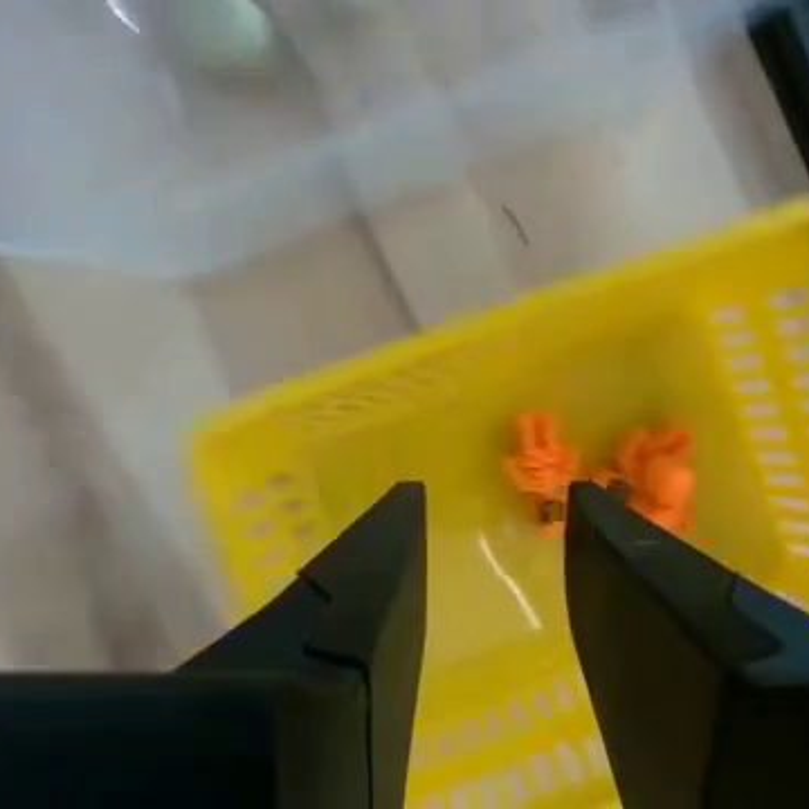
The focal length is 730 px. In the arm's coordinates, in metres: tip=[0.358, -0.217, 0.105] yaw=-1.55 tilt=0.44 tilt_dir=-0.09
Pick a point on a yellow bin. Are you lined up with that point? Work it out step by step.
Yellow bin: at (717, 338)
Where the gripper would land: (458, 492)
Gap right in the picture: about 0.074 m
Gap up in the picture: about 0.044 m
Picture right, in the arm's axes = (cos(yaw), sin(yaw)) = (cos(-1.55), sin(-1.55)) = (0.021, -1.000)
Picture up, in the arm's axes = (-sin(yaw), cos(yaw)) = (1.000, 0.021)
Move = gap right * picture right + gap up * picture up = 0.074 * (0.021, -1.000) + 0.044 * (1.000, 0.021) = (0.046, -0.073) m
Goal = tip + move = (0.358, -0.217) + (0.046, -0.073) = (0.404, -0.290) m
Distance to move = sqrt(0.046^2 + (-0.073)^2) = 0.086 m
Lined up (within 0.02 m)? 0.086 >= 0.02, so no
